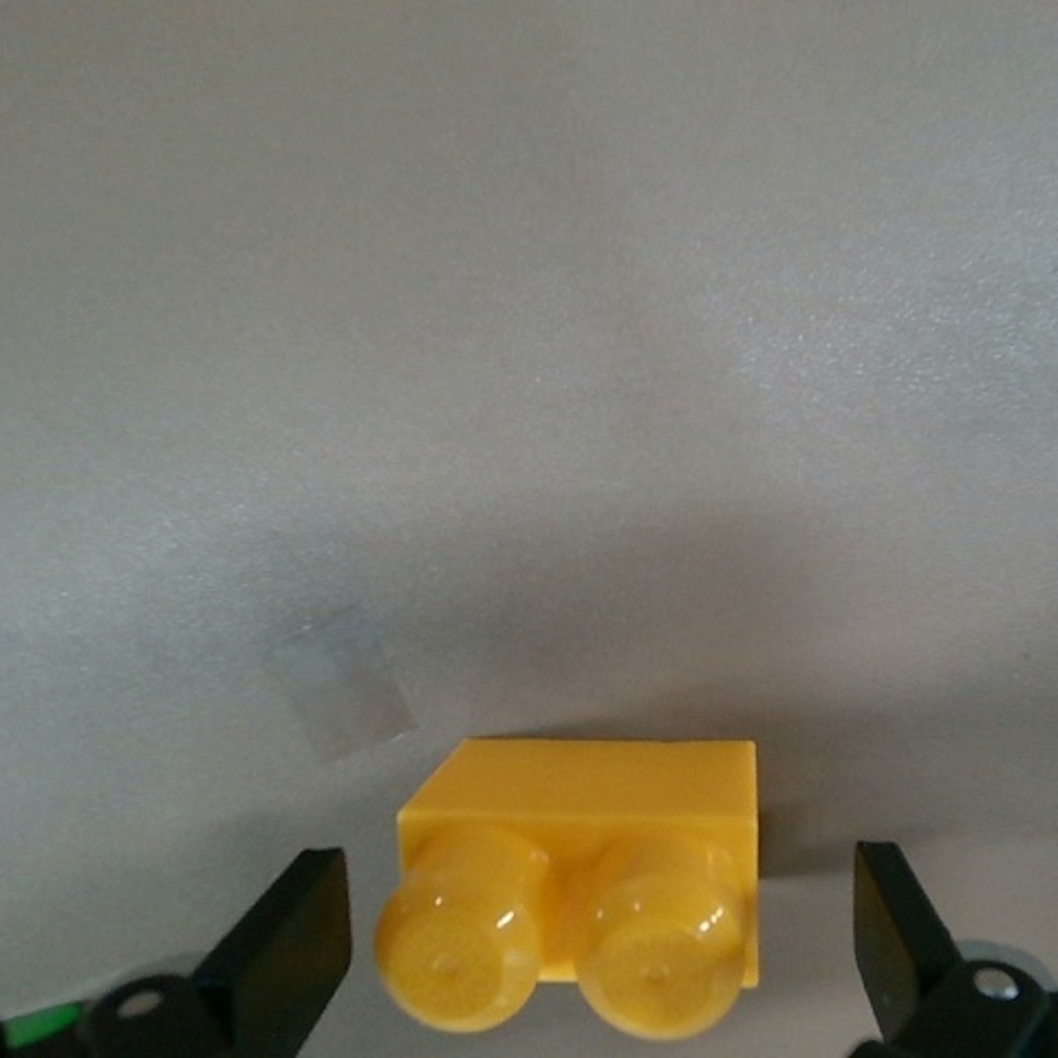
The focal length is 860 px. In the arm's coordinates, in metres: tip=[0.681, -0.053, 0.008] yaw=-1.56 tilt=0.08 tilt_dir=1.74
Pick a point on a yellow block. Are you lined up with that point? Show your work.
Yellow block: at (580, 878)
Spot straight below the gripper: (605, 861)
Error right in the picture ≈ -0.001 m
Error up in the picture ≈ 0.007 m
Picture right, in the arm's axes = (cos(yaw), sin(yaw)) = (cos(-1.56), sin(-1.56)) = (0.011, -1.000)
Picture up, in the arm's axes = (-sin(yaw), cos(yaw)) = (1.000, 0.011)
Move = error right · picture right + error up · picture up = -0.001 · (0.011, -1.000) + 0.007 · (1.000, 0.011) = (0.007, 0.001) m
Target = tip + move = (0.681, -0.053) + (0.007, 0.001) = (0.688, -0.052) m
Distance to move = √(0.007² + 0.001²) = 0.007 m
Lined up (within 0.02 m)? 0.007 < 0.02, so yes
